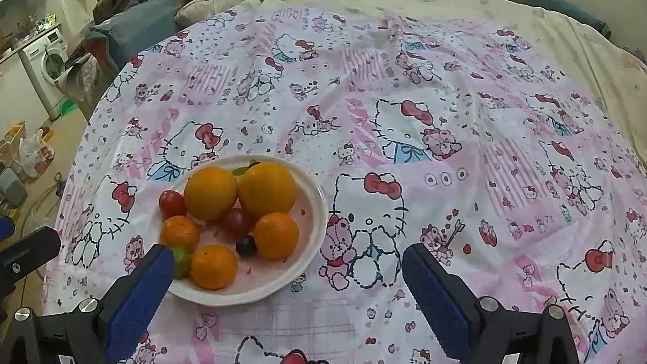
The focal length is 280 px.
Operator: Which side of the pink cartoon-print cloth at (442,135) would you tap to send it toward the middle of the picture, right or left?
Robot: Right.
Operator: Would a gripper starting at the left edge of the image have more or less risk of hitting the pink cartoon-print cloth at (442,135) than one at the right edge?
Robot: Less.
